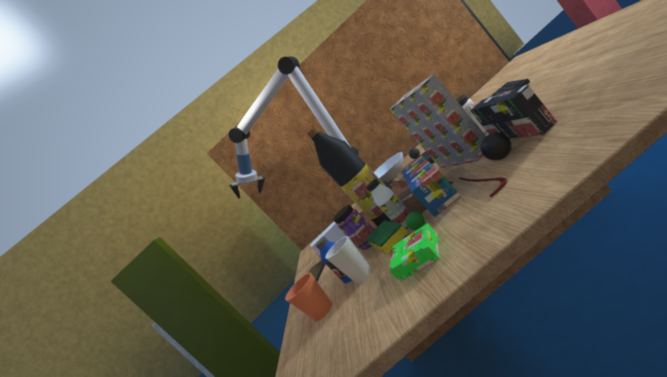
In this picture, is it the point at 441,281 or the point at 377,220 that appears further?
the point at 377,220

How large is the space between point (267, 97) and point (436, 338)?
1.308 metres

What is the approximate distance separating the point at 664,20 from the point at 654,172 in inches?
42.60

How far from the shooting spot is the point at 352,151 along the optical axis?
0.836m

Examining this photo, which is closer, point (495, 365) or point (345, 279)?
point (345, 279)

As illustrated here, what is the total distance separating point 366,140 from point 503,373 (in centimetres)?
101.3

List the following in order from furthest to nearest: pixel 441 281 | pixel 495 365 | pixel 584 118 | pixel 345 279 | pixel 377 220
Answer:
1. pixel 495 365
2. pixel 377 220
3. pixel 345 279
4. pixel 584 118
5. pixel 441 281

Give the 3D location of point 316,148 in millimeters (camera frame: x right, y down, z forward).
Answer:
(-42, -99, 841)

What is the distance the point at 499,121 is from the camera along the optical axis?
28.23 inches

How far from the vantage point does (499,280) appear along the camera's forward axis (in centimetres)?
154.6

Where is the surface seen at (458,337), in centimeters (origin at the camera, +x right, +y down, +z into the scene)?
(55.5, 65.9, 149.0)

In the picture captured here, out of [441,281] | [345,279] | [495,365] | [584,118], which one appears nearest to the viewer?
[441,281]

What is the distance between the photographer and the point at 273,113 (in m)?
1.413

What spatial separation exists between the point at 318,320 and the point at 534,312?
1.018 metres

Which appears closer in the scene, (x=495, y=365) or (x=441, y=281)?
(x=441, y=281)

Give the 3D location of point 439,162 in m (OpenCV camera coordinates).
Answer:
(0.286, -0.069, 0.911)

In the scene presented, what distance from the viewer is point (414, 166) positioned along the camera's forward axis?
82.0 cm

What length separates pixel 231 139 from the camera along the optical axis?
115.2 centimetres

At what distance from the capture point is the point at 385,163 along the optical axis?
1340 millimetres

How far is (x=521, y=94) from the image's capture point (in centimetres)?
62.3

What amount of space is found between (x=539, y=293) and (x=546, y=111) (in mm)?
1021

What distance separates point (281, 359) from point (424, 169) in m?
0.509

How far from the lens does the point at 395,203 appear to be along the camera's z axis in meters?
0.757
